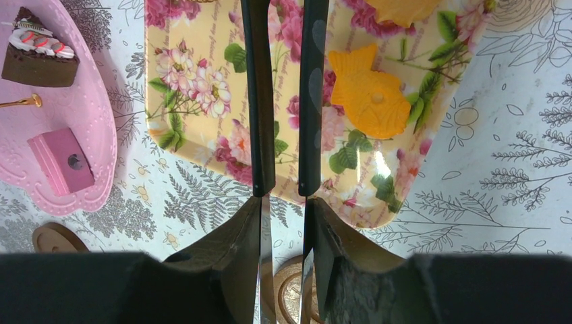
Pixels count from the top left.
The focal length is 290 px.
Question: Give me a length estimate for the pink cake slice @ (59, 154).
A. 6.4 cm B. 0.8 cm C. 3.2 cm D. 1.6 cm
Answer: A

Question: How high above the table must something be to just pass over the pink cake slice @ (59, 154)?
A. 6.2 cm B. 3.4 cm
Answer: B

